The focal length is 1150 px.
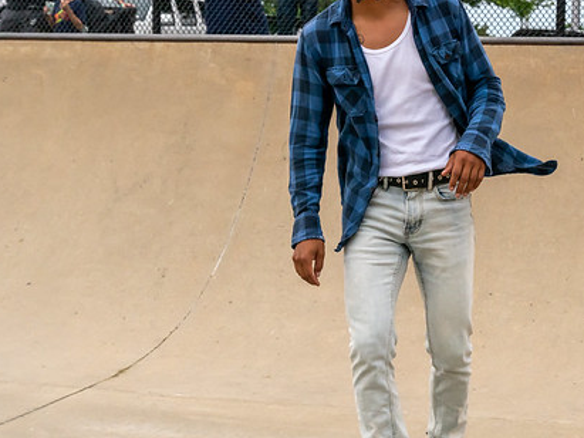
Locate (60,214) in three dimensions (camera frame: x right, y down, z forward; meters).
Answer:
(-1.51, -0.03, 7.71)

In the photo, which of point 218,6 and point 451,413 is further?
point 218,6

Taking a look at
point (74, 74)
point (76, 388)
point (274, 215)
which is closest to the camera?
point (76, 388)

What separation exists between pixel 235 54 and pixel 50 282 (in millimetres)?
2197

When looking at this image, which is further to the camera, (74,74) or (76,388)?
(74,74)

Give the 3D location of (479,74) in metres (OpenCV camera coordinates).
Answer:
(0.61, -0.47, 3.72)

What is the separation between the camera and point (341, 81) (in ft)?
11.9

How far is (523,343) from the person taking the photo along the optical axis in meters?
5.99

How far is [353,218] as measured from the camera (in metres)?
3.59

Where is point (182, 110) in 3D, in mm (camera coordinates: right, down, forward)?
(-754, -754, 8120)

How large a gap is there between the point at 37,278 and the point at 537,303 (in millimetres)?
3087

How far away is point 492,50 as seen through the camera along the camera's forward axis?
7.64m

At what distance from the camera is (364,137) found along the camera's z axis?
3.59m

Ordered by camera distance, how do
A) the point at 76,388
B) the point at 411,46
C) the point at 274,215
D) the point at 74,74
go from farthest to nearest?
the point at 74,74 > the point at 274,215 > the point at 76,388 > the point at 411,46

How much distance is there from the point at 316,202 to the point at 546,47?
4260mm

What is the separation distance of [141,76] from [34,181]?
1.11 m

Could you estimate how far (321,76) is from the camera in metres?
3.73

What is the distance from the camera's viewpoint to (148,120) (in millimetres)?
8140

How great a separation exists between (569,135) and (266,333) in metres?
2.29

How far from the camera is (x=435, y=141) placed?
143 inches

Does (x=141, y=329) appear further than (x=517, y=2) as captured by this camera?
No

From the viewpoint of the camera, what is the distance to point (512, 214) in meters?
6.80

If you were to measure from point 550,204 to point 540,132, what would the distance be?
0.58 m
